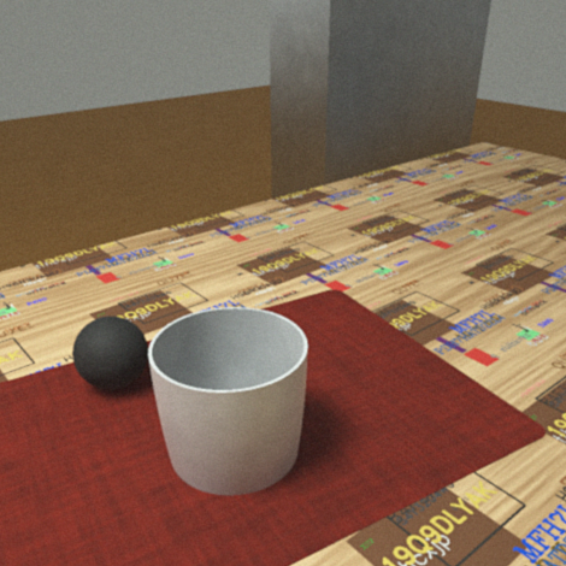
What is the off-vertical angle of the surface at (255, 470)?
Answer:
Approximately 6°.
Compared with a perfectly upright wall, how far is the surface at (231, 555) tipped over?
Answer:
Approximately 90°.
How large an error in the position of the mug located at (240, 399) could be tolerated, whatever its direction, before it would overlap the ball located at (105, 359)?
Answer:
Approximately 2.5 centimeters.
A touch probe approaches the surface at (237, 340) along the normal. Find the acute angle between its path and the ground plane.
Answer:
Approximately 2°.
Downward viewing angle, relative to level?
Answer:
Approximately 26°.
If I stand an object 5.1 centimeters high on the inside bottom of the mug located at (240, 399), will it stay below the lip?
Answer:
Yes.
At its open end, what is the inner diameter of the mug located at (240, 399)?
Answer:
Approximately 9.3 centimeters.
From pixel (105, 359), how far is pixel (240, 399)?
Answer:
Approximately 14.9 centimeters.
